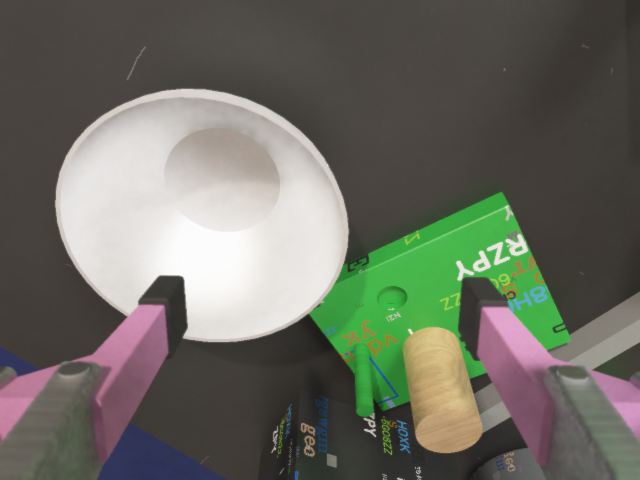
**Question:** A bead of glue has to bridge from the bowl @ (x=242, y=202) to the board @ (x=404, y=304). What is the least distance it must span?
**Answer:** 2.7 centimetres

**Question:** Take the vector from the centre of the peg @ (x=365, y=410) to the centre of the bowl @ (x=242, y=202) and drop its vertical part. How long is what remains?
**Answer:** 10.6 centimetres

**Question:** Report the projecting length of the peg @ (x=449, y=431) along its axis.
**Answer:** 4.9 centimetres

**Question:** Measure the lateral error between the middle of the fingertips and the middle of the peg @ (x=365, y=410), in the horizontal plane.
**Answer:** 10.7 centimetres

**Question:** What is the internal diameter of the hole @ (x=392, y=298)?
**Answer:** 1.4 centimetres

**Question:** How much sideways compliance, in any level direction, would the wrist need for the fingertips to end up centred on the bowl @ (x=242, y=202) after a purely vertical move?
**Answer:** 4.7 centimetres

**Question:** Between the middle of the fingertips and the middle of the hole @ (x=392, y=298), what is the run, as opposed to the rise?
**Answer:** 8.1 centimetres

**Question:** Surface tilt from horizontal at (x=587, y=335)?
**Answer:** 90 deg

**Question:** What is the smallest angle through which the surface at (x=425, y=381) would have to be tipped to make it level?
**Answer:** 90 deg

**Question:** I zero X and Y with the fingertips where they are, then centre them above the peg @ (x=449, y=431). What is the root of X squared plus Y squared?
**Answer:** 11.8 centimetres

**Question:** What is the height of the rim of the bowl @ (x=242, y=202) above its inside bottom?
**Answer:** 4.1 centimetres

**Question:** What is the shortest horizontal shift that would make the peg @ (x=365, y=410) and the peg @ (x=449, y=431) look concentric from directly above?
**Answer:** 3.4 centimetres

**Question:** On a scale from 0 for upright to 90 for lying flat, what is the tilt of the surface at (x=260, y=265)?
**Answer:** 39 deg

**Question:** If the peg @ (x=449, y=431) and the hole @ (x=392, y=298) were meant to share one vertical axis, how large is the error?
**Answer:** 3.8 centimetres

